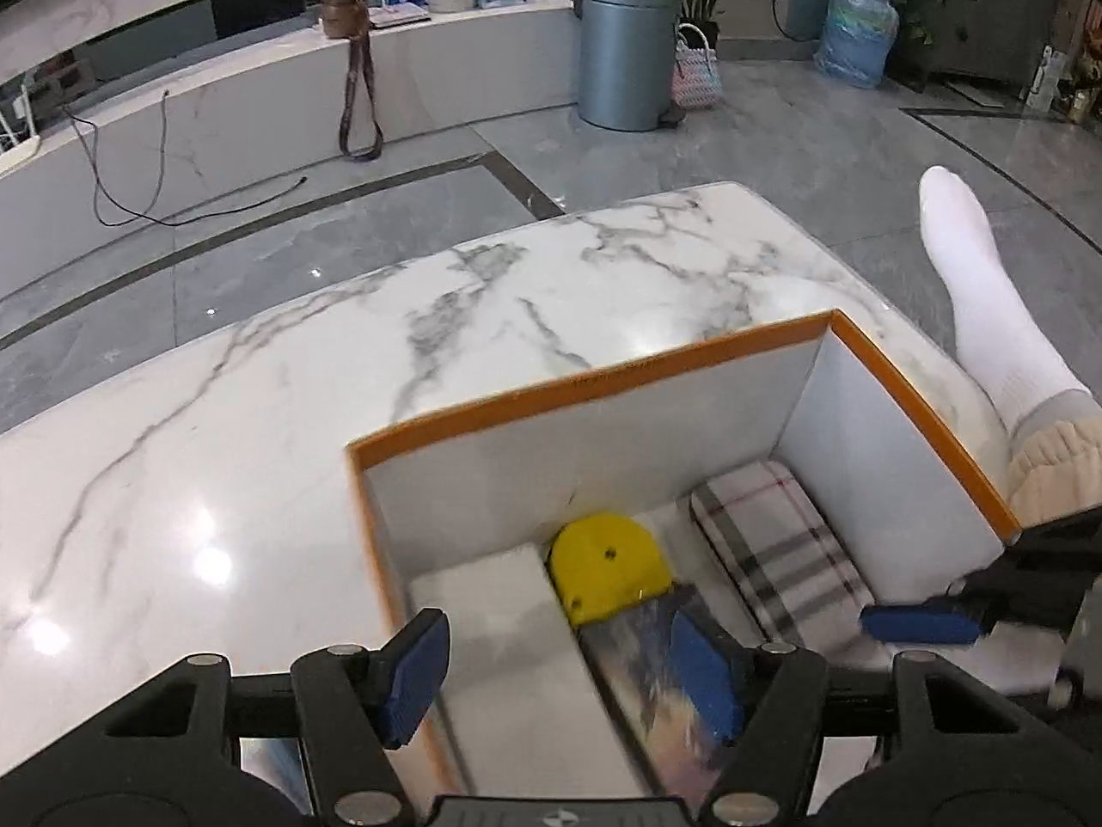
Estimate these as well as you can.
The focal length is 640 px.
* **the white sock at (987,300) depth value:** 15.7 inches
* **the yellow tape measure at (609,566) - width:** 2.1 inches
* **nearest to cam (the orange-rimmed white box at (600,390)|the grey bin at (626,51)):** The orange-rimmed white box
